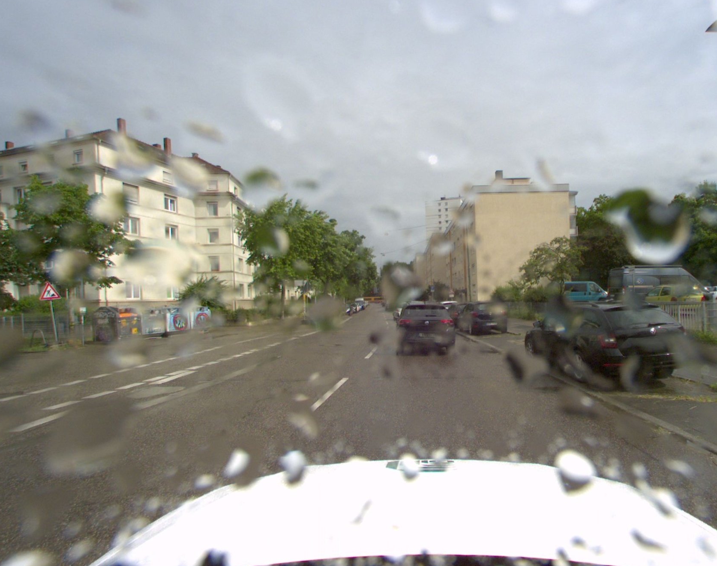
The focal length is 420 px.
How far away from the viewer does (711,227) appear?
44.7 m

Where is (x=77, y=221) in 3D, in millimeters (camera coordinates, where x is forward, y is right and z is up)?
(23005, -13716, 2937)

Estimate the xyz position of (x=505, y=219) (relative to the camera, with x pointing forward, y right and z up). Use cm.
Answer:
(5208, 1923, 811)

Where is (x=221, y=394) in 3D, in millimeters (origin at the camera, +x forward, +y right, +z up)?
(7461, -2289, -1914)

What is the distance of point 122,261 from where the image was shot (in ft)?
135

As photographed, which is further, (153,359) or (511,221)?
(511,221)

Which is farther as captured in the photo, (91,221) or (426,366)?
(91,221)

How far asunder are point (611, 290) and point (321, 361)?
20321 millimetres

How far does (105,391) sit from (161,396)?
1.61m

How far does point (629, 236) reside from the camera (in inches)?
1958

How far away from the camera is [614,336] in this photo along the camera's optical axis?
641 centimetres

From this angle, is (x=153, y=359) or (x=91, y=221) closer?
(x=153, y=359)

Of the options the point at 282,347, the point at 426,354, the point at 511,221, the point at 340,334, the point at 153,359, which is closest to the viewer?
the point at 426,354

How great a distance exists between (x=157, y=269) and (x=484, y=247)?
121ft

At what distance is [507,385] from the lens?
7.09 metres

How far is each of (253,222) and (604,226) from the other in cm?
4150

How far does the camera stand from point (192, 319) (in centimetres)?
2471

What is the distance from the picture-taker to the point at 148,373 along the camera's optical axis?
34.2 ft

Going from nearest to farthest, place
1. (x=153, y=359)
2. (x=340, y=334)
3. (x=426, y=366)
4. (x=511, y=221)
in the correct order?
(x=426, y=366), (x=153, y=359), (x=340, y=334), (x=511, y=221)

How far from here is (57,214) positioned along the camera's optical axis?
20748 millimetres

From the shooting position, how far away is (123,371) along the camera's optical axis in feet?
36.1

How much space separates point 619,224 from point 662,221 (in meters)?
9.08

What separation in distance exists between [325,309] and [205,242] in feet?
73.3
